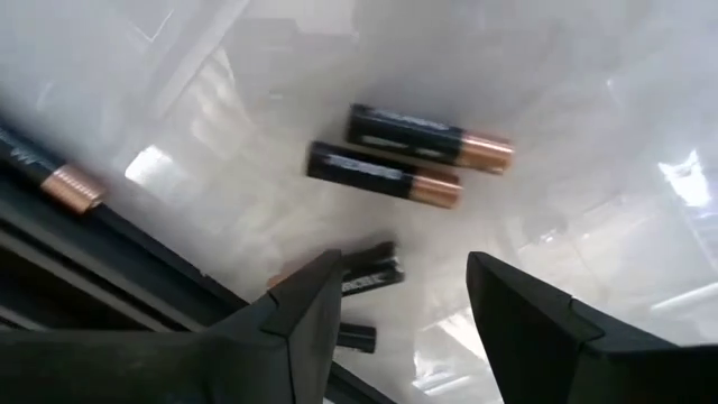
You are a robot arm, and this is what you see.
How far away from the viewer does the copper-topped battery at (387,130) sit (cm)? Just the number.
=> 9.1
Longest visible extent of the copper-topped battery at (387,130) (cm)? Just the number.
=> 4.2
